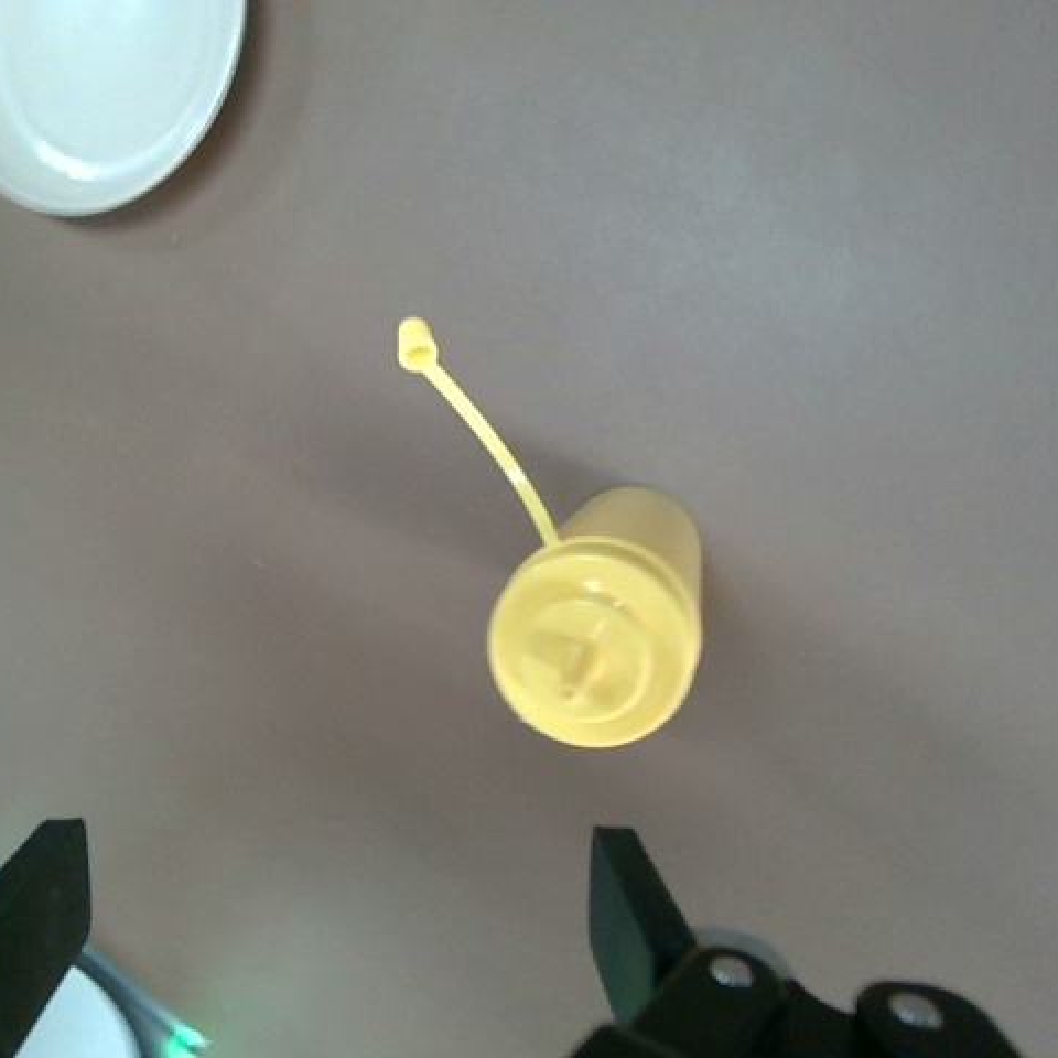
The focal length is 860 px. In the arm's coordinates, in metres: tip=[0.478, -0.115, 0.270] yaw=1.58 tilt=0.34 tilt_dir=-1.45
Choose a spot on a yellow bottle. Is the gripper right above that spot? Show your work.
Yellow bottle: at (596, 642)
Where the gripper would land: (560, 570)
Gap right in the picture ≈ 0.035 m
Gap up in the picture ≈ 0.015 m, ignoring height (the point only appears below the landing spot because of the viewpoint)
Picture right, in the arm's axes = (cos(yaw), sin(yaw)) = (cos(1.58), sin(1.58)) = (-0.009, 1.000)
Picture up, in the arm's axes = (-sin(yaw), cos(yaw)) = (-1.000, -0.009)
Move = gap right · picture right + gap up · picture up = 0.035 · (-0.009, 1.000) + 0.015 · (-1.000, -0.009) = (-0.015, 0.035) m
Target = tip + move = (0.478, -0.115) + (-0.015, 0.035) = (0.463, -0.080) m
Length of the move = √((-0.015)² + 0.035²) = 0.038 m
Lined up (within 0.02 m)? 0.038 ≥ 0.02, so no
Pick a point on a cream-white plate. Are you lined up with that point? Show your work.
Cream-white plate: at (82, 89)
Where the gripper would land: (560, 570)
Gap right in the picture ≈ -0.259 m
Gap up in the picture ≈ 0.252 m
Picture right, in the arm's axes = (cos(yaw), sin(yaw)) = (cos(1.58), sin(1.58)) = (-0.009, 1.000)
Picture up, in the arm's axes = (-sin(yaw), cos(yaw)) = (-1.000, -0.009)
Move = gap right · picture right + gap up · picture up = -0.259 · (-0.009, 1.000) + 0.252 · (-1.000, -0.009) = (-0.250, -0.261) m
Target = tip + move = (0.478, -0.115) + (-0.250, -0.261) = (0.228, -0.376) m
Length of the move = √((-0.250)² + (-0.261)²) = 0.361 m
Lined up (within 0.02 m)? 0.361 ≥ 0.02, so no
